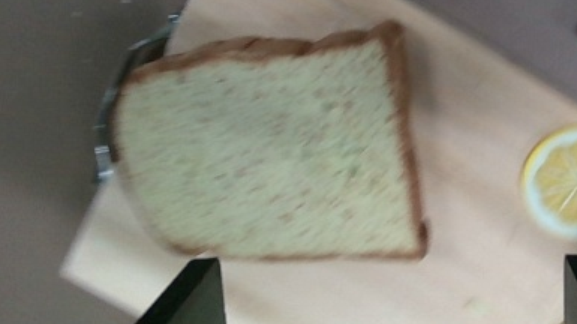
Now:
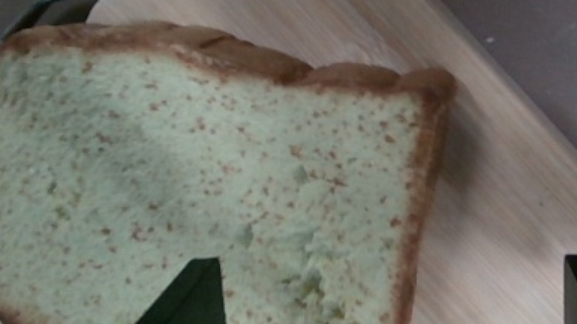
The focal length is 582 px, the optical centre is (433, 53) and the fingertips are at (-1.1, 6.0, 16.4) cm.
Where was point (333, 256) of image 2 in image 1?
[360, 149]
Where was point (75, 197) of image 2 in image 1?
[197, 161]
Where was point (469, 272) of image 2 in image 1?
[446, 141]
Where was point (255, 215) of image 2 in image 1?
[307, 139]
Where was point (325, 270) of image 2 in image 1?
[358, 159]
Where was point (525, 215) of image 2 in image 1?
[469, 95]
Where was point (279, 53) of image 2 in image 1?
[291, 39]
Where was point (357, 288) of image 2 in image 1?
[380, 164]
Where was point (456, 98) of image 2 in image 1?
[405, 34]
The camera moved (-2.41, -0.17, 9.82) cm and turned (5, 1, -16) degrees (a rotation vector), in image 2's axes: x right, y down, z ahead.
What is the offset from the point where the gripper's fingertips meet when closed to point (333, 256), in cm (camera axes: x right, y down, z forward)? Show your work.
Match in image 1: (360, 149)
Lens distortion: small
With the camera's turn undone = (360, 149) rotated by (-5, -1, 16) degrees = (317, 176)
Shift in y = 176 - 256 = -80 px
Pixels from centre = 176 - 53 = 123 px
Depth = (focal length · move down - pixels from centre · move ahead) / shift = (582 · (-0.17) - 123 · 9.82) / (-80) = (-98.94 - 1207.86) / (-80) = -1306.8 / (-80) = 16.3 cm
Right of the camera = (x - centre x) · depth / focal length = (333 - 433) · 16.3 / 582 = -2.8 cm
Down from the camera = (y - centre y) · depth / focal length = (256 - 53) · 16.3 / 582 = 5.7 cm
Offset = (right, down, depth) - fingertips = (-2.8, 5.7, 16.3) - (-1.1, 6.0, 16.4) = (-1.7, -0.3, -0.1) cm
Would closing now pinch that exact spot? yes
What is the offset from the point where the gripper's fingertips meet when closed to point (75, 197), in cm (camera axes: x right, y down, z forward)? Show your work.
Match in image 1: (197, 161)
Lens distortion: small
With the camera's turn undone = (197, 161) rotated by (-5, -1, 16) degrees = (153, 142)
Shift in x = 153 - 75 = 78 px
Pixels from centre = 153 - 433 = -280 px
Depth = (focal length · move right - pixels from centre · move ahead) / shift = (582 · (-2.41) - (-280) · 9.82) / 78 = (-1402.62 - (-2749.6)) / 78 = 1346.98 / 78 = 17.3 cm
Right of the camera ≈ -10.8 cm
Down from the camera ≈ 4.3 cm
Offset = (right, down, depth) - fingertips = (-10.8, 4.3, 17.3) - (-1.1, 6.0, 16.4) = (-9.7, -1.7, 0.9) cm
Would closing now pinch that exact spot? no
